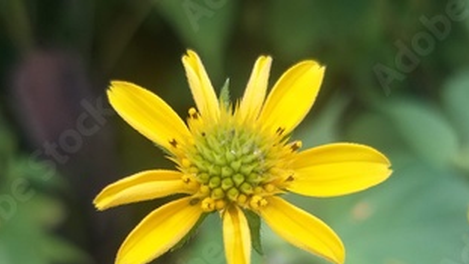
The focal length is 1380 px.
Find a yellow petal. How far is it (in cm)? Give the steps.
Location: (338, 169)
Edge pixels: (293, 175), (389, 163)
Span in pixels = sqrt((389 - 293)**2 + (175 - 163)**2) = 97 px
Real span ~ 1.3 cm
Distance from the camera = focal length * real span / span in pixels = 1380 * 1.3 / 97 = 18.5 cm
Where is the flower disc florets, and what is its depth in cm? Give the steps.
Location: (236, 163)
Edge pixels: (181, 160), (288, 166)
Span in pixels = sqrt((288 - 181)**2 + (166 - 160)**2) = 107 px
Real span ~ 1.5 cm
Distance from the camera = focal length * real span / span in pixels = 1380 * 1.5 / 107 = 19.3 cm
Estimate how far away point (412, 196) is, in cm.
27.6
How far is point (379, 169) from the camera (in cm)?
18.2
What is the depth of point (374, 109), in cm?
31.2
